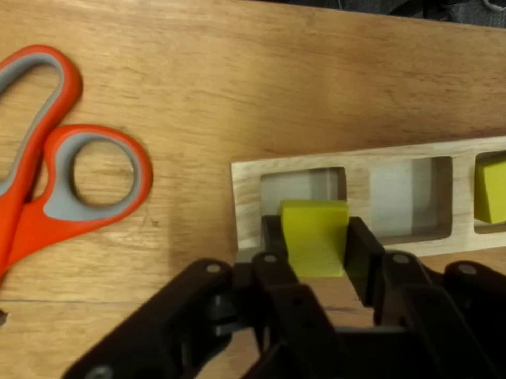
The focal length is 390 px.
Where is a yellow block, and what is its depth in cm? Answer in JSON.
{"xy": [315, 220], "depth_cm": 16.1}
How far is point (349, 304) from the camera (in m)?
0.193
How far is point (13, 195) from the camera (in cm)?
16.1
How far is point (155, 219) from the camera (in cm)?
17.7
